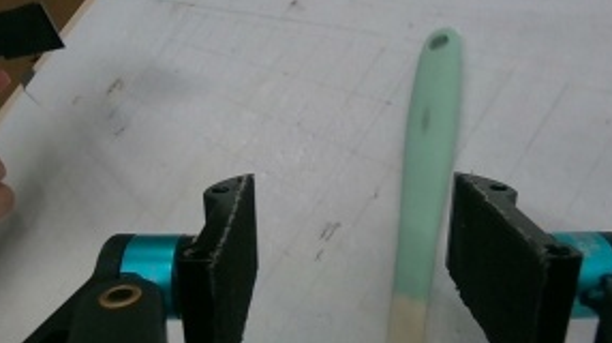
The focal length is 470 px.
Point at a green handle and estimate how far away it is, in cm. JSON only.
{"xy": [433, 114], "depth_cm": 17.0}
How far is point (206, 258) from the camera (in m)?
0.077
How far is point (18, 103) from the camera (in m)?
0.445
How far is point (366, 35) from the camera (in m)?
0.211
